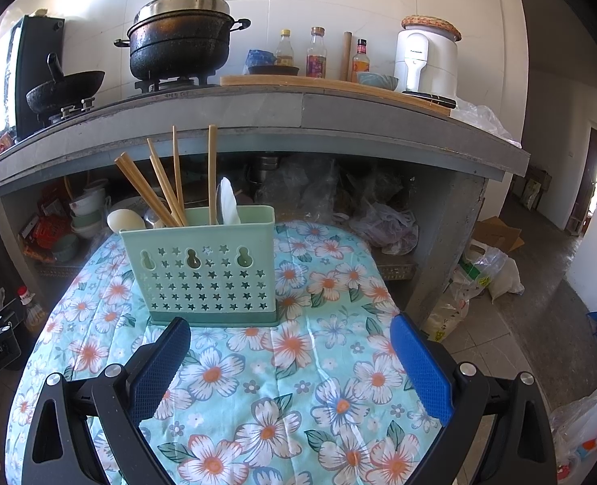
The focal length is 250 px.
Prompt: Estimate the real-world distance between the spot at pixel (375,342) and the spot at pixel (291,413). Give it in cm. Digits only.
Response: 14.5

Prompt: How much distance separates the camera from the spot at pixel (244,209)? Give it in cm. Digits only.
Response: 28.8

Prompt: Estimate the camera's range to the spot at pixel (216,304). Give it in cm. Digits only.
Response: 28.7

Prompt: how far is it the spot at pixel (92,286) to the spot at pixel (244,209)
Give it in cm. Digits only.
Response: 31.3

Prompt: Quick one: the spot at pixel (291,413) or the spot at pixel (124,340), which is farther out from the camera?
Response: spot at pixel (124,340)

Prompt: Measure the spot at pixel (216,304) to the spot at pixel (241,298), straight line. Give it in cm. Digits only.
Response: 3.5

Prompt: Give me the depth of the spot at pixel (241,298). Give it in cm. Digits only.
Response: 28.6

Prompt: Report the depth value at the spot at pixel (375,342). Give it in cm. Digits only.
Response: 29.6

